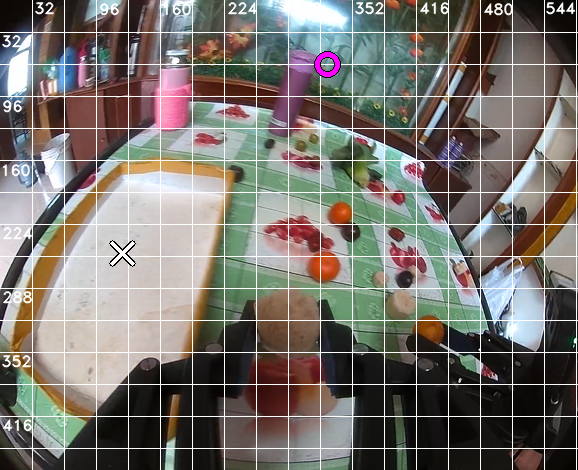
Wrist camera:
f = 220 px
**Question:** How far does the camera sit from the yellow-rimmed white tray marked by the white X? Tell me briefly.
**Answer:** Around 19.7 centimetres.

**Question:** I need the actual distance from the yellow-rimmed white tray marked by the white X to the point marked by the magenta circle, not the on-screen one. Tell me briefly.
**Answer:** About 136.3 centimetres apart.

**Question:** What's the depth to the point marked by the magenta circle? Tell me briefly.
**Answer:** Looks like 92.9 centimetres.

